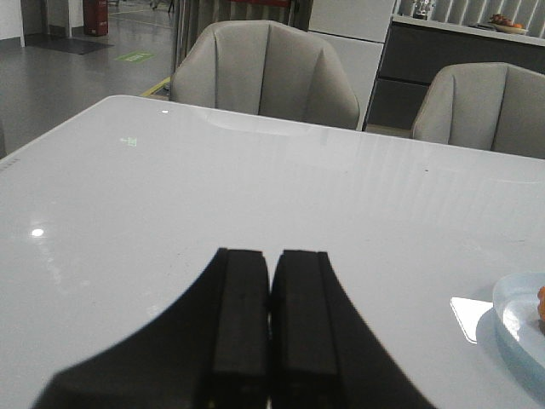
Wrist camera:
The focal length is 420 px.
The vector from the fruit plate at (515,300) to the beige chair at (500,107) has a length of 802mm.
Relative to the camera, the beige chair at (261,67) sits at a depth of 1165mm.
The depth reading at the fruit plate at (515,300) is 429mm.
